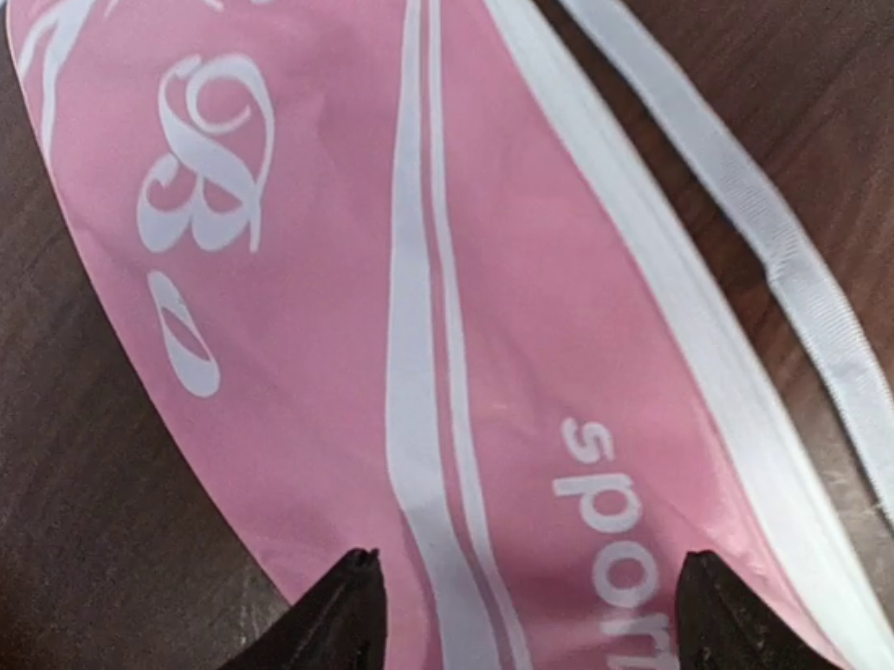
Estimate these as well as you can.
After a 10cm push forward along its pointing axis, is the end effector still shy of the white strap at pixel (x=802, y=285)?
no
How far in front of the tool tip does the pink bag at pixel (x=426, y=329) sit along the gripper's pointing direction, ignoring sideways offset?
The forward distance from the fingertips along the gripper's axis to the pink bag at pixel (x=426, y=329) is 6.0cm.
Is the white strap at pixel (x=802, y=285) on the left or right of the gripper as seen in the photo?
Horizontally, the white strap at pixel (x=802, y=285) is offset from the gripper to the right.
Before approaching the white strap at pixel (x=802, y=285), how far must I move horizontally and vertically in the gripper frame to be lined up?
Aligning the claw with the white strap at pixel (x=802, y=285) in the gripper's frame takes 7.7cm right and 3.1cm up.
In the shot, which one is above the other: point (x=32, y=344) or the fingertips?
Point (x=32, y=344) appears above the fingertips in the shot.
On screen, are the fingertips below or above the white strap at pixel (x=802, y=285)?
The fingertips appear below the white strap at pixel (x=802, y=285) in the 2D image.
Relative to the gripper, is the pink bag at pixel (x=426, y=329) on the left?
yes
